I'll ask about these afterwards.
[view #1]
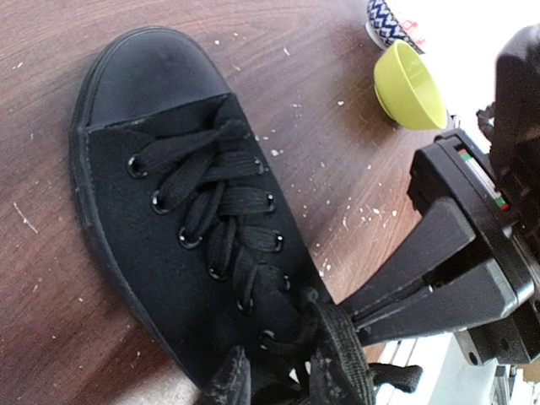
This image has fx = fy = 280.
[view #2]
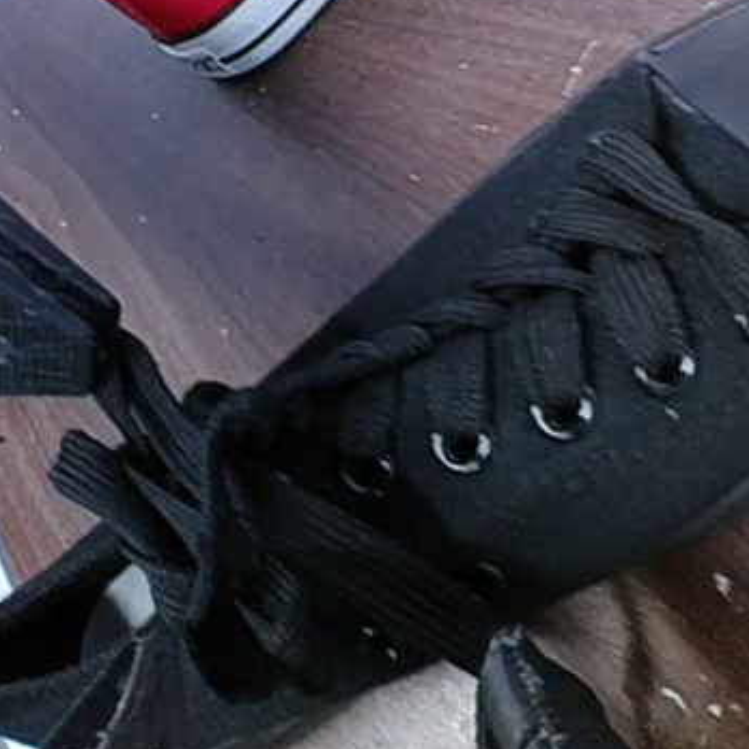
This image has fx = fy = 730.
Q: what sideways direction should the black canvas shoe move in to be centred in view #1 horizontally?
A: Right.
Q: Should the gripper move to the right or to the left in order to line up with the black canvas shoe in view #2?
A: Right.
